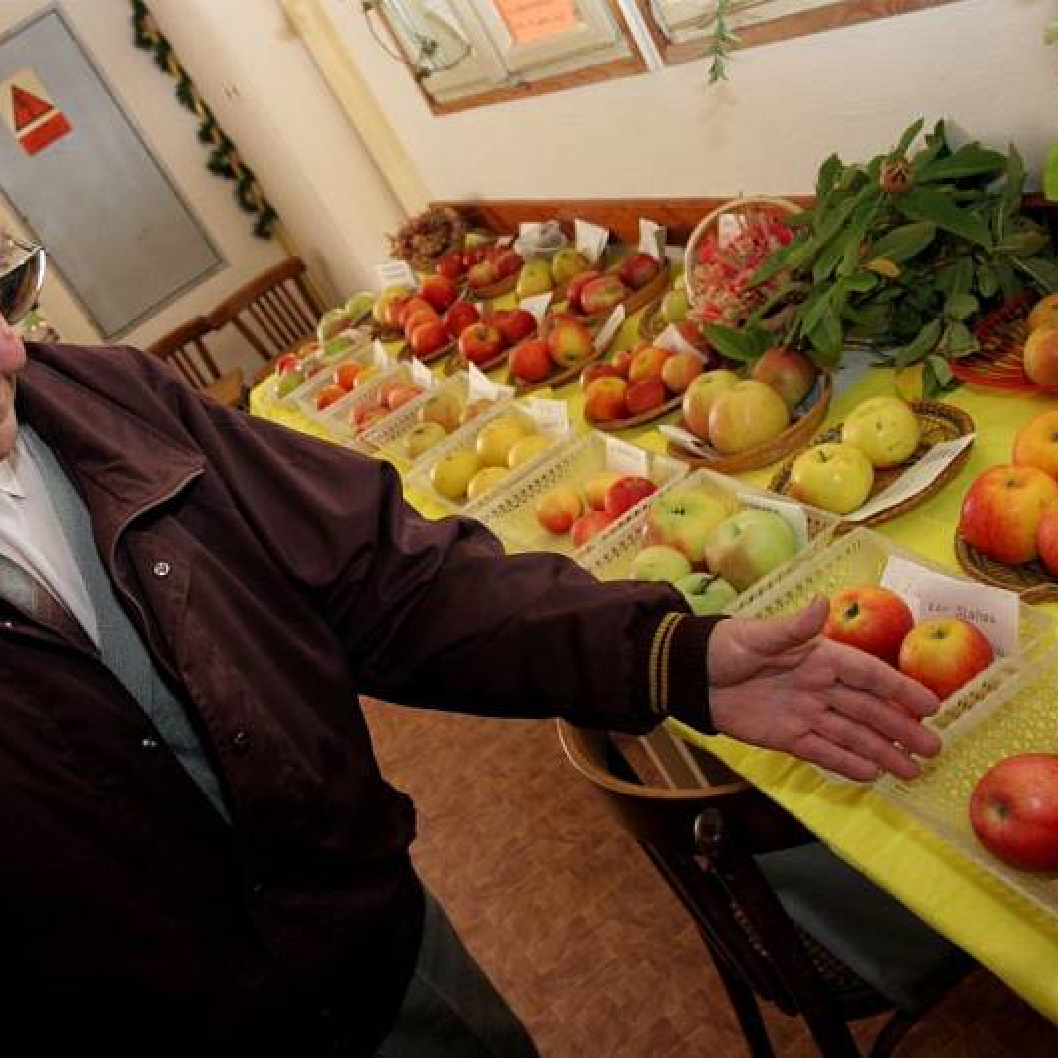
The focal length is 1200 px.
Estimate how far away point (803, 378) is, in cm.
115.6
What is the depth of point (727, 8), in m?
1.253
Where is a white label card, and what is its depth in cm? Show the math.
Location: (959, 601)
Edge pixels: (883, 569), (1021, 629)
Span in the image = sqrt((1021 - 883)^2 + (629 - 569)^2) = 150 px
True span: about 9.8 cm
Depth = focal length * true span / span in the image = 1200 * 9.8 / 150 = 78.4 cm
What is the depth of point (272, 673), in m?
0.756
